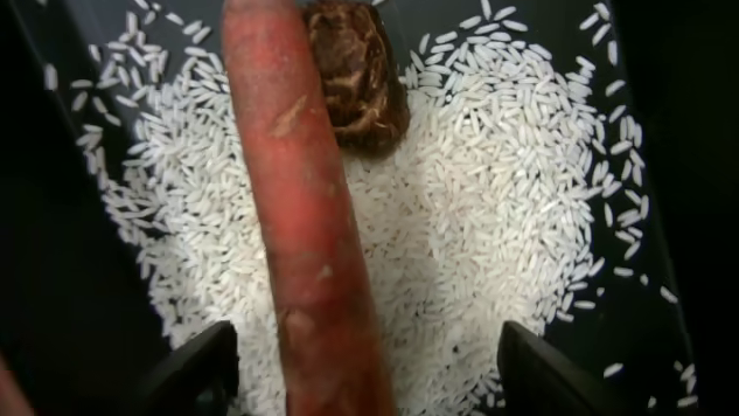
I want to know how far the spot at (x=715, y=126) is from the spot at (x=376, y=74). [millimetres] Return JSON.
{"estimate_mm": 108}
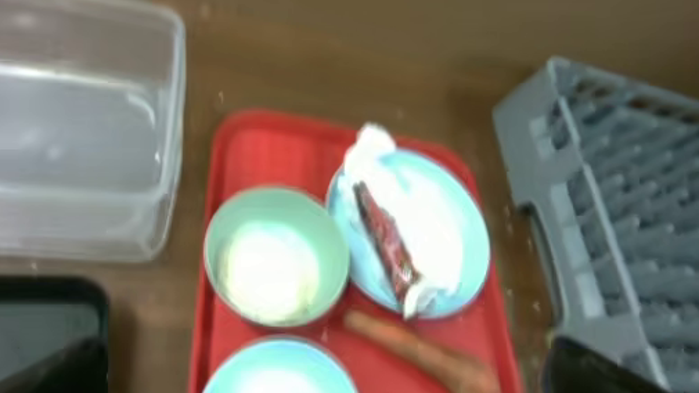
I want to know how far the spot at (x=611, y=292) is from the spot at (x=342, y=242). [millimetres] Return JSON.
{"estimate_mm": 266}
